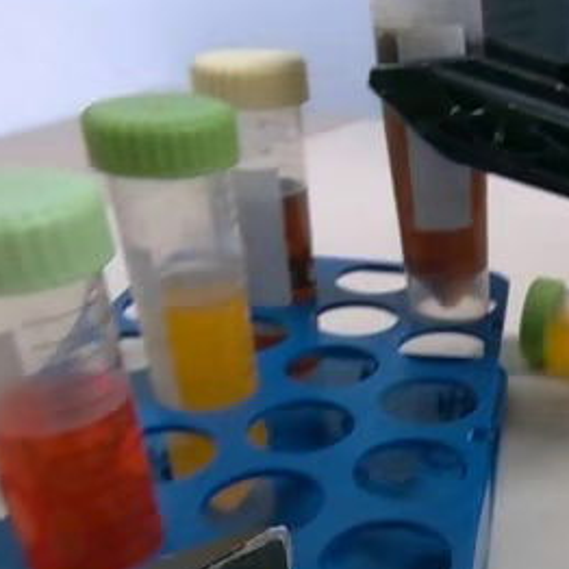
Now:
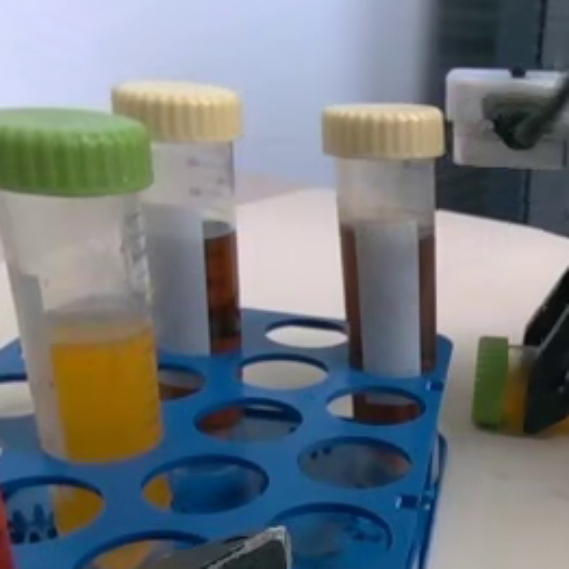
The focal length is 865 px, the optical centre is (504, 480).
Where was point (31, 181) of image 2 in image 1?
[141, 167]
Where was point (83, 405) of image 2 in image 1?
[192, 360]
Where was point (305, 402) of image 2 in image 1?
[379, 347]
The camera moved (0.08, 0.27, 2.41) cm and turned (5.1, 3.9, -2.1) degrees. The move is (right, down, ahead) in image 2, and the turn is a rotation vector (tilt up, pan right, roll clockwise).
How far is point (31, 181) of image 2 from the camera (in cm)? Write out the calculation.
Match in image 1: (141, 167)
Lens distortion: too large to triangulate
Depth ≈ 16.9 cm
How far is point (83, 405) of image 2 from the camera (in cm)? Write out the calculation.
Match in image 1: (192, 360)
Lens distortion: small
Corrected for the turn = (192, 360) rotated by (-5.1, -3.9, 2.1) degrees = (130, 423)
Shift in x = 130 - 83 = 47 px
Pixels from centre = 130 - 504 = -374 px
Depth = (focal length · move right - pixels from centre · move ahead) / shift = (865 · 0.08 - (-374) · 2.41) / 47 = (69.2 - (-901.34)) / 47 = 970.54 / 47 = 20.6 cm
